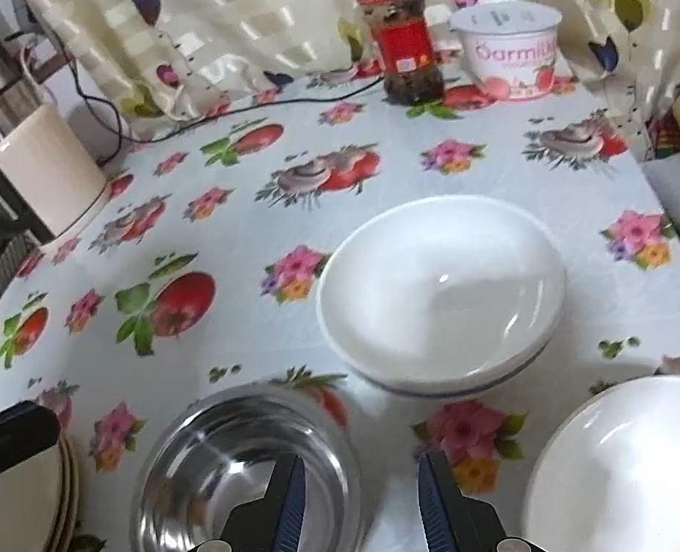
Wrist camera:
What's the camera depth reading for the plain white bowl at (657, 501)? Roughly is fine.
It's about 6 inches away.

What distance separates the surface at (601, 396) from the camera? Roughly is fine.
It's roughly 6 inches from the lens.

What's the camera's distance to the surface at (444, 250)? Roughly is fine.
9 inches from the camera.

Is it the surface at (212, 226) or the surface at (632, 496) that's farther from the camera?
The surface at (212, 226).

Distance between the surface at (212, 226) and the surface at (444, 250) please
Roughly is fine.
Roughly 10 inches.

